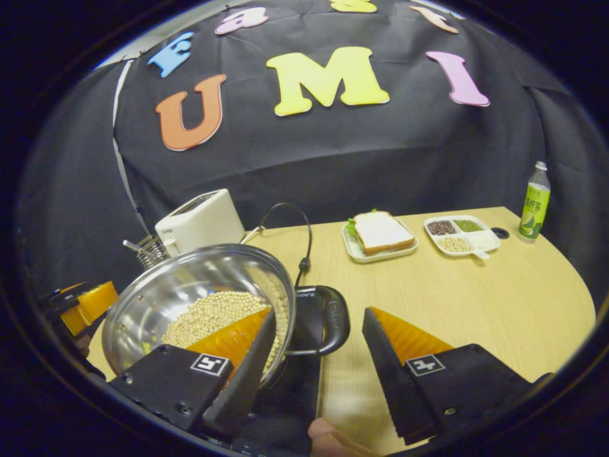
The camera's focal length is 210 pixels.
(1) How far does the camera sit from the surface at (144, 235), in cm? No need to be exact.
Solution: 65 centimetres
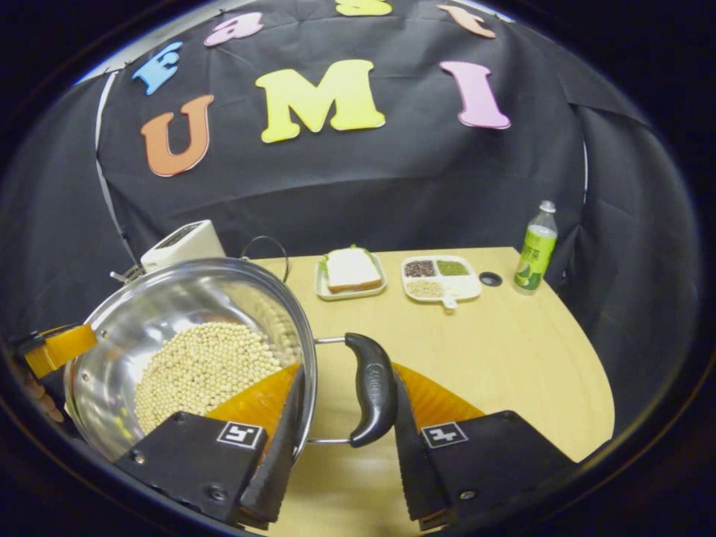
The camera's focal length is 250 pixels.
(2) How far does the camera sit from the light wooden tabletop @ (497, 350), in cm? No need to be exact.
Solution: 32 centimetres
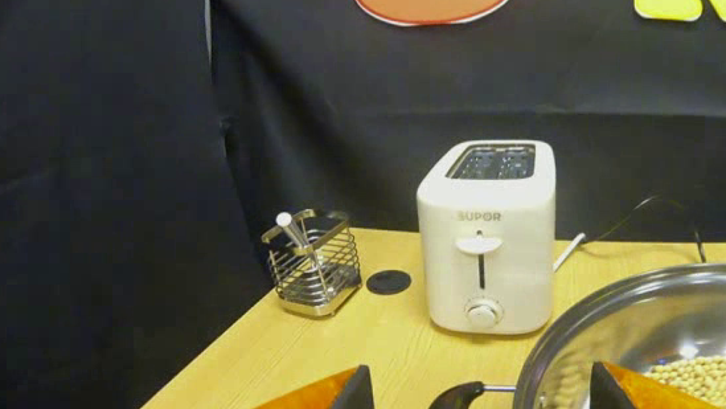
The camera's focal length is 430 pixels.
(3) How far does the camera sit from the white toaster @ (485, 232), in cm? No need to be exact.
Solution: 32 centimetres
